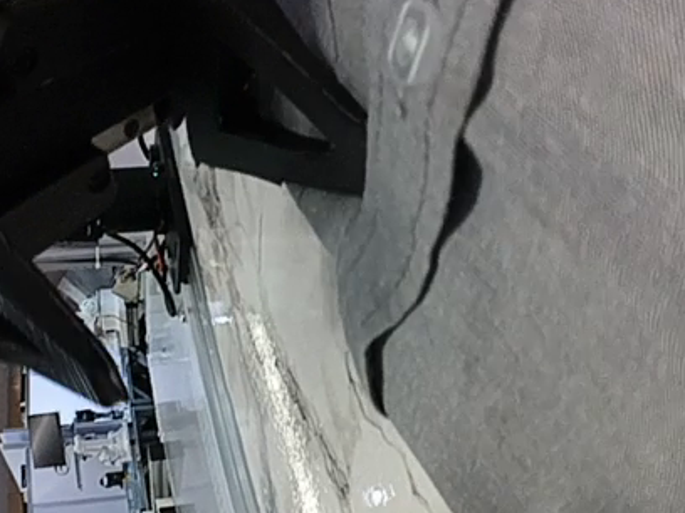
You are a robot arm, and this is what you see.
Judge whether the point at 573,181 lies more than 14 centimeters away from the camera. no
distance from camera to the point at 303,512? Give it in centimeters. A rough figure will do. 22 centimeters
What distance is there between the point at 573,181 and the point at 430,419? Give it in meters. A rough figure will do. 0.07 meters
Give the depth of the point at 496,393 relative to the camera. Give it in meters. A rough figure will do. 0.11 meters
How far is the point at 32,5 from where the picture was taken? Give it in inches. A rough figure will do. 4 inches
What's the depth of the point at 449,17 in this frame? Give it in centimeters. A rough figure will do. 10 centimeters
